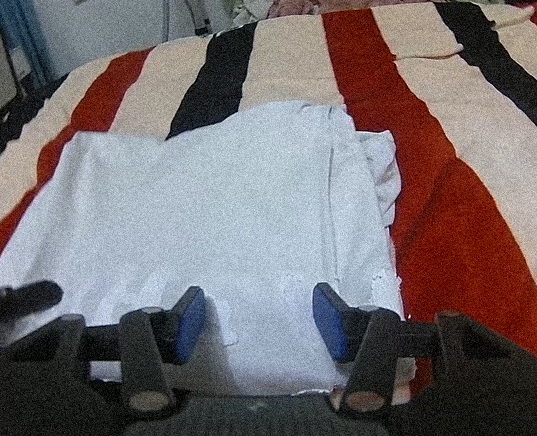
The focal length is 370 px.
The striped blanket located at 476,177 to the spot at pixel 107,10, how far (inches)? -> Close to 72.7 in.
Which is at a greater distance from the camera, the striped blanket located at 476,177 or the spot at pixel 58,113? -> The farther one is the spot at pixel 58,113.
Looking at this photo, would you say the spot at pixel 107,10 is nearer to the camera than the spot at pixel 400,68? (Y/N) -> N
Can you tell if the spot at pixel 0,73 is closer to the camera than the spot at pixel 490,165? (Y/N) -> N
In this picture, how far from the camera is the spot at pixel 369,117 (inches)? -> Approximately 13.2 in.
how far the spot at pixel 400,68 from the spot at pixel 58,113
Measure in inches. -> Just about 19.9 in.
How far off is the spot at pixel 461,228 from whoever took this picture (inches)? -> Looks like 8.7 in.
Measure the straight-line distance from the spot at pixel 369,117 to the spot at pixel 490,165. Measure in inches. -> I get 4.9 in.
